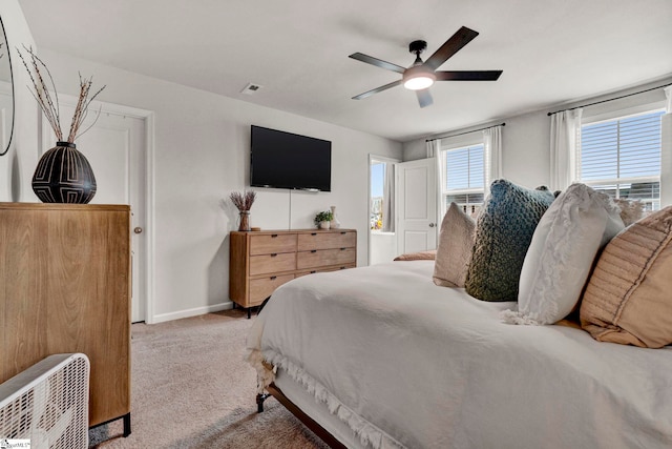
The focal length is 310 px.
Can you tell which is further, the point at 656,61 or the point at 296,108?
the point at 296,108

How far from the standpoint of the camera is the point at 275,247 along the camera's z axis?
3.62 meters

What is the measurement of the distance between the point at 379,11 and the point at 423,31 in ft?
1.43

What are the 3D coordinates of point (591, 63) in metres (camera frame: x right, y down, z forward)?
(2.39, -1.50, 2.88)

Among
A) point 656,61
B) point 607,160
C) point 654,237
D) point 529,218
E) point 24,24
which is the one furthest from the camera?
point 607,160

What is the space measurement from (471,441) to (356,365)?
430mm

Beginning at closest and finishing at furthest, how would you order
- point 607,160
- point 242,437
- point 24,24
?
1. point 242,437
2. point 24,24
3. point 607,160

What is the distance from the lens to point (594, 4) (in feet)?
6.82

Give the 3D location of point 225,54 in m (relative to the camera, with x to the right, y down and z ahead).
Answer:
(-0.98, -1.51, 2.74)

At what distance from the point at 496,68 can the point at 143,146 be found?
3.63m

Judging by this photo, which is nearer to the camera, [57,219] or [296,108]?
[57,219]

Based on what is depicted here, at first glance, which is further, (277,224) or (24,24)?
(277,224)

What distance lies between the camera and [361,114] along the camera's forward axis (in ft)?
14.1

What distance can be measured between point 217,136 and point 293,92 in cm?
103

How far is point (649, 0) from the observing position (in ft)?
6.70

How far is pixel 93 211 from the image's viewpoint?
1414mm

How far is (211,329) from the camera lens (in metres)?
3.04

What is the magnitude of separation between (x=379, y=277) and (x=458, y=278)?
384 millimetres

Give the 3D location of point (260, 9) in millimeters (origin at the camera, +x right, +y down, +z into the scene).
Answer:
(-523, -1491, 2148)

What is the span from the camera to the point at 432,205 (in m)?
5.16

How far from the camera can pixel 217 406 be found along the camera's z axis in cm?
177

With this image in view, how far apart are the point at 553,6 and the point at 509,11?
0.92 feet

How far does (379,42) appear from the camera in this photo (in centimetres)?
255
